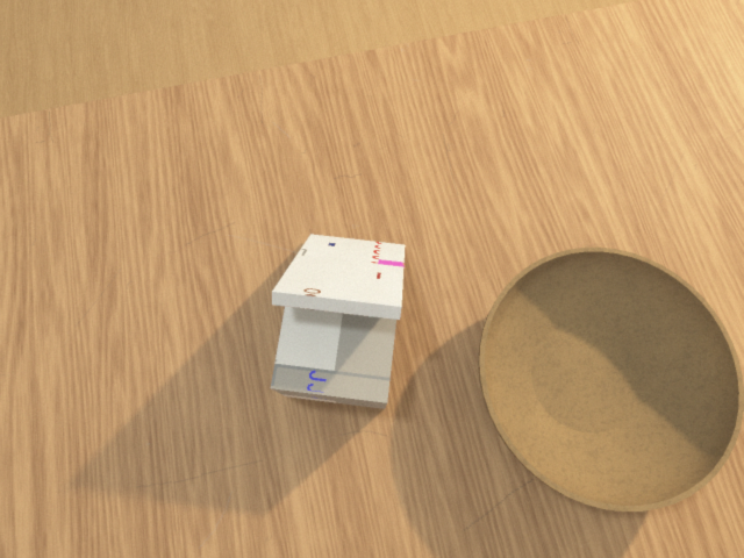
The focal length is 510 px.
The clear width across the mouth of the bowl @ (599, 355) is 4.9 inches.
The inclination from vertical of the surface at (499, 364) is 56°.
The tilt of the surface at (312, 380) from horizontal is 0°.
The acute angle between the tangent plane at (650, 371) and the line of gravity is 68°.
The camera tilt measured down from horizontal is 72°.
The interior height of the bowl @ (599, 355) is 1.2 inches.
